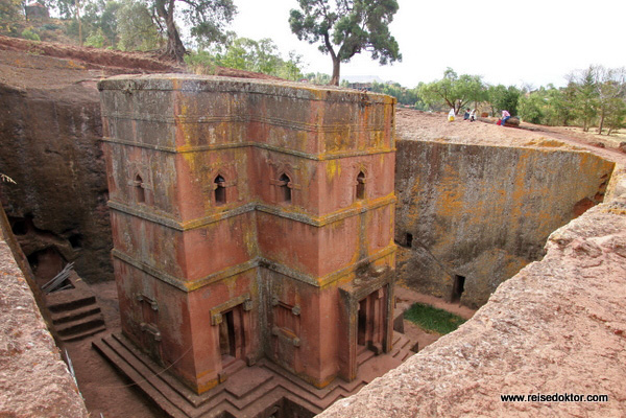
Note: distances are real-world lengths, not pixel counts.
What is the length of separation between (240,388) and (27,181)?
8645mm

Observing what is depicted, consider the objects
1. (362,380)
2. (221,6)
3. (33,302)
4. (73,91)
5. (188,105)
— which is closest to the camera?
(33,302)

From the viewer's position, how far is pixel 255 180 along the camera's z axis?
7883 millimetres

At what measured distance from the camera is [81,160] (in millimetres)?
12406

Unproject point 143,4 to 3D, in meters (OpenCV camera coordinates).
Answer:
(-8.43, -10.14, 21.09)

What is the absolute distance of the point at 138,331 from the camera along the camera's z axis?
868 cm

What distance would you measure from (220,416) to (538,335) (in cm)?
615

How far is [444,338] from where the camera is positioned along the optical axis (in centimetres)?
271

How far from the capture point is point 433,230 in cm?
1309

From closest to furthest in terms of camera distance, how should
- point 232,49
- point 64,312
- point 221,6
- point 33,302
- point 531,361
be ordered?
point 531,361, point 33,302, point 64,312, point 221,6, point 232,49

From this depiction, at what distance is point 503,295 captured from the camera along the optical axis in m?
3.05

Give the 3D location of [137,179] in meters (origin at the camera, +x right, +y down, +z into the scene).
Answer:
(-3.22, -0.54, 7.77)

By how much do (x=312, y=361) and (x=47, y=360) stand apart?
230 inches

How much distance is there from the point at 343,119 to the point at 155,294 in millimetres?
4669

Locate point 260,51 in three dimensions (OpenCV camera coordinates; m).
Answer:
(-3.69, -10.99, 29.70)

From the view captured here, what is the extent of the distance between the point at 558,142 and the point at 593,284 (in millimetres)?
10737

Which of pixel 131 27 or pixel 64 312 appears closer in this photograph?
pixel 64 312

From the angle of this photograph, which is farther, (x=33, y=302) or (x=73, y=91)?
(x=73, y=91)

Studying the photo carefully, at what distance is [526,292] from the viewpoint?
305 cm

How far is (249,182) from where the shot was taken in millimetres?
7844

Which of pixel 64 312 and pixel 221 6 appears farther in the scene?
pixel 221 6

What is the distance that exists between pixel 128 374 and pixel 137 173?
12.7ft

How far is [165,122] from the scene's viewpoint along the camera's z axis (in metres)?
6.74
